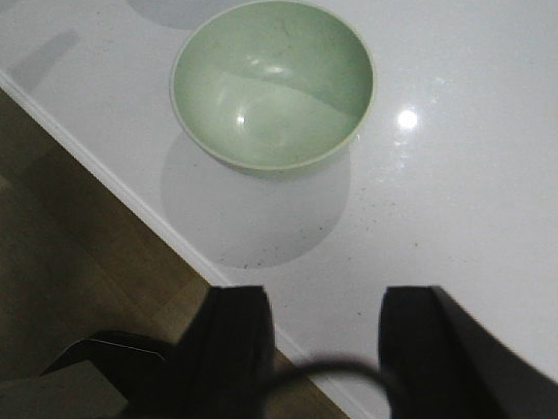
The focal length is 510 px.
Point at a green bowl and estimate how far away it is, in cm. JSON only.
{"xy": [272, 76], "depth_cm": 38.9}
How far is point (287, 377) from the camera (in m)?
0.094
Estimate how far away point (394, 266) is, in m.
0.344
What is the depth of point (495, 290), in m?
0.338
